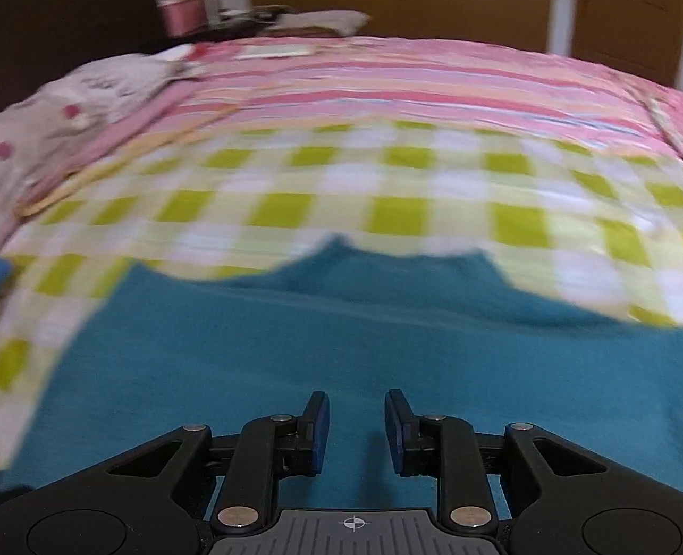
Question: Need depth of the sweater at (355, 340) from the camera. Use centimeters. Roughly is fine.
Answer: 22 cm

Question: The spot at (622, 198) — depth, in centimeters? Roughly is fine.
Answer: 36 cm

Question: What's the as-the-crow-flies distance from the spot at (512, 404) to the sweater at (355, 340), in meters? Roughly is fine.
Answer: 0.09 m

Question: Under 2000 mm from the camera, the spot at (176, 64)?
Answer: yes

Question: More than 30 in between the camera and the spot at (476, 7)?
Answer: yes

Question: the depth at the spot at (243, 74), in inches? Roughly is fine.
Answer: 32 in

